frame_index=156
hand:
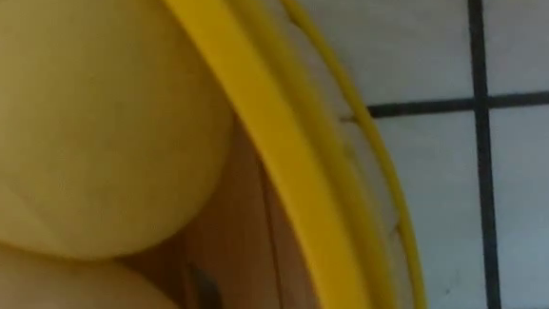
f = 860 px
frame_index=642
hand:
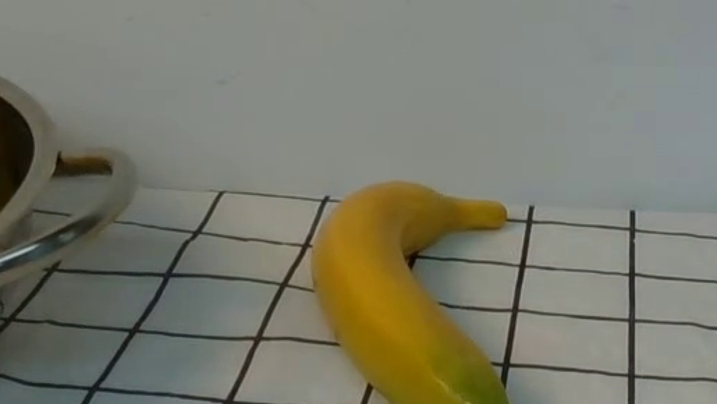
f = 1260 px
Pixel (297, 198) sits 24 in from the camera.
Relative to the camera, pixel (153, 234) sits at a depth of 22 in.
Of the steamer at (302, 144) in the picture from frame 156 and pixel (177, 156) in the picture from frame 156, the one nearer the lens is the steamer at (302, 144) in the picture from frame 156.
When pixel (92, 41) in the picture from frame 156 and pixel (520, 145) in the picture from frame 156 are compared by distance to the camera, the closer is pixel (92, 41) in the picture from frame 156.
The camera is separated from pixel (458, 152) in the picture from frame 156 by 6 in.
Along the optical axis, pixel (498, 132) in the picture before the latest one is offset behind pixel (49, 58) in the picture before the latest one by 2 in.
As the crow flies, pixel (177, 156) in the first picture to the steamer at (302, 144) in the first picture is 1 in.
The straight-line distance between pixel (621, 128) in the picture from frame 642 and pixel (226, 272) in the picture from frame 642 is 8 in.
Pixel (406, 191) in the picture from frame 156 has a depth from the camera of 6 in.
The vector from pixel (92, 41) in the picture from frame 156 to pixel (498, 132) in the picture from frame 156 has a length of 3 in.
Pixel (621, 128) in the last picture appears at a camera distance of 23 in.
